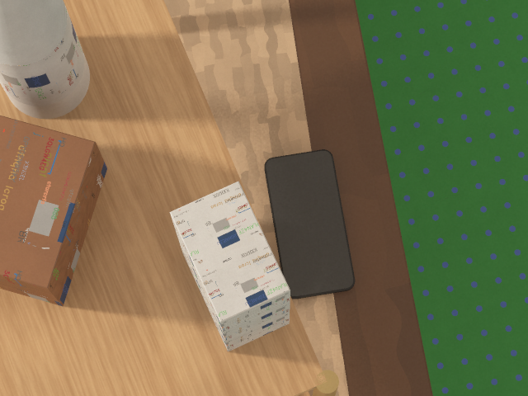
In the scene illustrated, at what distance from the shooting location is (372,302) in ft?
5.40

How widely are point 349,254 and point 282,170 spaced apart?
11.7 cm

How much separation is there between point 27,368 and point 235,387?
17.7cm

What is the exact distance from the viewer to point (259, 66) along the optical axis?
5.595 ft

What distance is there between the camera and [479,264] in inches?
92.73

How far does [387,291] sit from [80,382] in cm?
45.2

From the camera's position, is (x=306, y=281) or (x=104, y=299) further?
(x=306, y=281)

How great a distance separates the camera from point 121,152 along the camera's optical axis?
4.425 feet

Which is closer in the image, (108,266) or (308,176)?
(108,266)

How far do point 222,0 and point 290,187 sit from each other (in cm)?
23.1

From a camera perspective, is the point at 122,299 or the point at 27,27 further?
the point at 122,299

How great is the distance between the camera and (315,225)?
1655 mm

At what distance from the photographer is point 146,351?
4.292 feet

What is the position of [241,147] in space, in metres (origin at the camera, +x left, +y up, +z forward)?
(0.025, 0.055, 1.684)

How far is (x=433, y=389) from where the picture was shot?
231.2 centimetres

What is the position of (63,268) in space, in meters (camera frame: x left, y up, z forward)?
(0.166, -0.058, 1.271)

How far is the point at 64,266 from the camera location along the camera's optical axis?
1.27 metres
